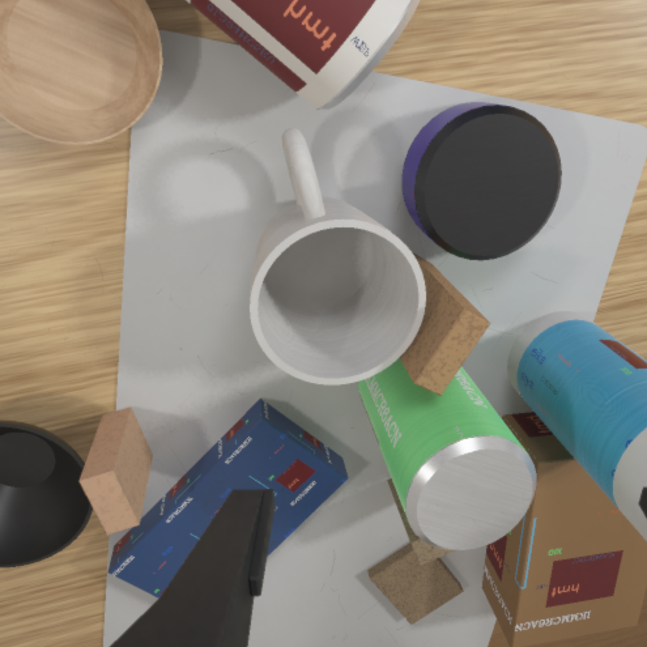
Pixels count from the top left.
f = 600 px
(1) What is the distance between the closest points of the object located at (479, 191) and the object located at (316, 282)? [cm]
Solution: 2
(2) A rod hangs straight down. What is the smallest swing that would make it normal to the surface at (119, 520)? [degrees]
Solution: 0
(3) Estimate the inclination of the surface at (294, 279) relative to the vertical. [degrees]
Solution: 90
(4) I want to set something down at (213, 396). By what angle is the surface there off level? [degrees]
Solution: 0
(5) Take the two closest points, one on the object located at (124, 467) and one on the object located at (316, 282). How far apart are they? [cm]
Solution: 10
